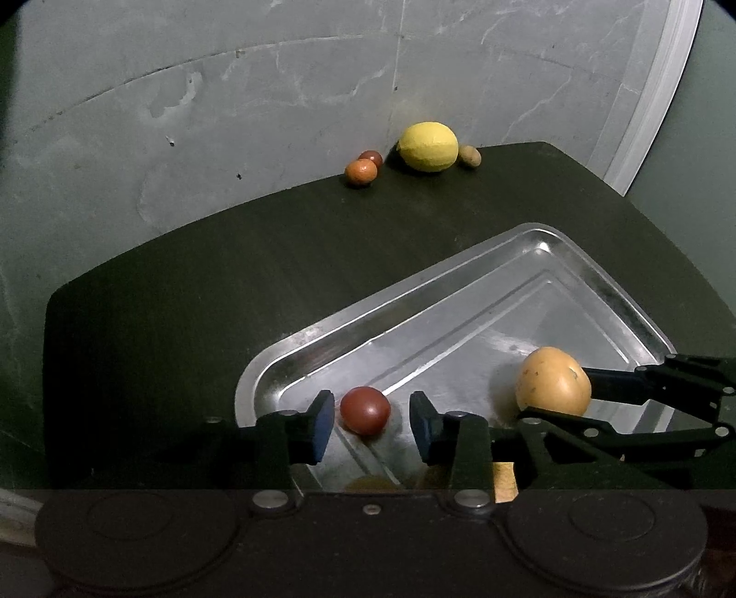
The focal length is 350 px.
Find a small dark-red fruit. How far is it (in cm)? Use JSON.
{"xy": [365, 410], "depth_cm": 15.9}
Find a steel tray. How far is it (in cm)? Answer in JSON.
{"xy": [548, 258], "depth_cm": 25.8}
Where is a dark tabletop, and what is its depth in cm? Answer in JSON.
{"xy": [230, 285], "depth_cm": 20.8}
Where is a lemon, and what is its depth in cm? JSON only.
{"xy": [428, 146], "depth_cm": 28.1}
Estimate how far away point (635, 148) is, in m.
0.531
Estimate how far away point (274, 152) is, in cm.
25.7
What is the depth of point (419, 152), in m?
0.285
